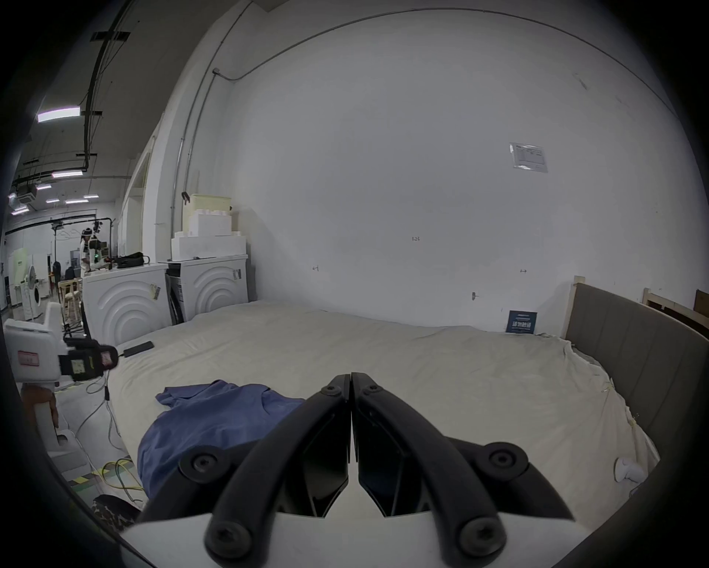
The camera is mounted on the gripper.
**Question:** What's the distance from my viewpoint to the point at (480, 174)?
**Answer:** 89.2 centimeters

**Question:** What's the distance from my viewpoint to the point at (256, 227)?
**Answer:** 158.0 centimeters

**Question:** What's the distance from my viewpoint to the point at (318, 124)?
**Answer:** 120.9 centimeters

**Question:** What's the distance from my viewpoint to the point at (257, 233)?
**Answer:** 158.6 centimeters

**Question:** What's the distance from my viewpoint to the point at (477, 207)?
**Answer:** 93.6 centimeters

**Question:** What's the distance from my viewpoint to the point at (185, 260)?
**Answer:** 103.5 centimeters

